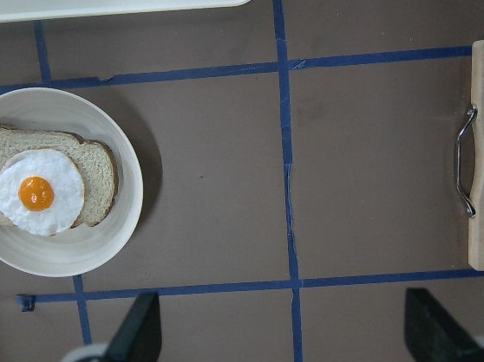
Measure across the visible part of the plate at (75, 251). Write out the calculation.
Real span ≈ 19.8 cm
Edge pixels: (56, 90), (56, 276)
Apparent span = 276 − 90 = 186 px
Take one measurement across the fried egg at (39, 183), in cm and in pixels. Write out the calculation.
Real span ≈ 8.9 cm
Edge pixels: (39, 149), (39, 234)
Apparent span = 234 − 149 = 85 px
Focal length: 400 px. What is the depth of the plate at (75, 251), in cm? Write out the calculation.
Distance = focal length × real span ÷ apparent span = 400 × 19.8 ÷ 186 = 42.6 cm
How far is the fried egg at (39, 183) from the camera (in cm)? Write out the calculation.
Distance = focal length × real span ÷ apparent span = 400 × 8.9 ÷ 85 = 41.9 cm
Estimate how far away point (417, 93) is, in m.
0.410
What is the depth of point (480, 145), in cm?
40.5
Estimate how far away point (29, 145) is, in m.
0.411
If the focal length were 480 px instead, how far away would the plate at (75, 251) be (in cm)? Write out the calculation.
Distance = focal length × real span ÷ apparent span = 480 × 19.8 ÷ 186 = 51.1 cm
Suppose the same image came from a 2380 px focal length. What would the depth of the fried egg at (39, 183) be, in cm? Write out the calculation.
Distance = focal length × real span ÷ apparent span = 2380 × 8.9 ÷ 85 = 249.2 cm
